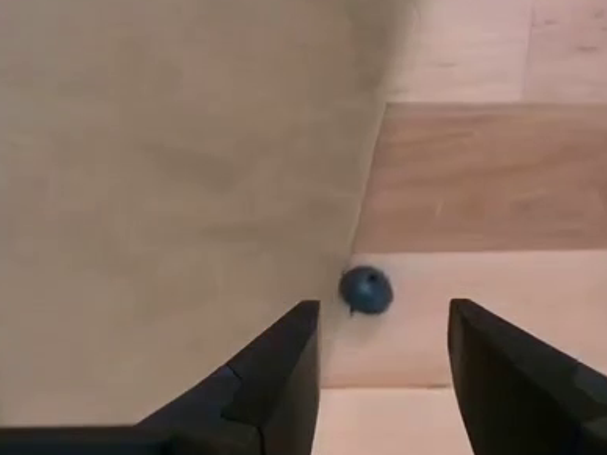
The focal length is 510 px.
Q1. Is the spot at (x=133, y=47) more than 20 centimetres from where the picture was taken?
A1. nope

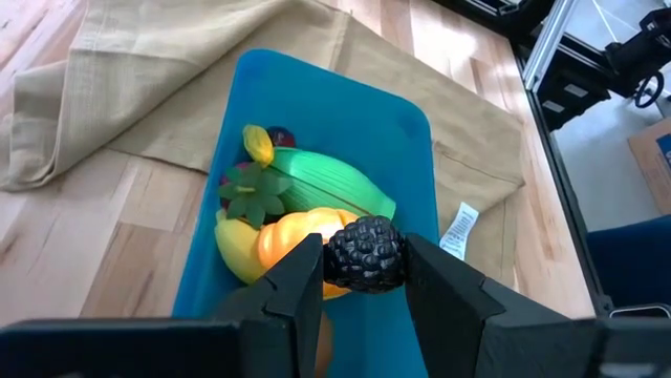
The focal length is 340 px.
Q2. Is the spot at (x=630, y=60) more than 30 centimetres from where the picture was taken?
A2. yep

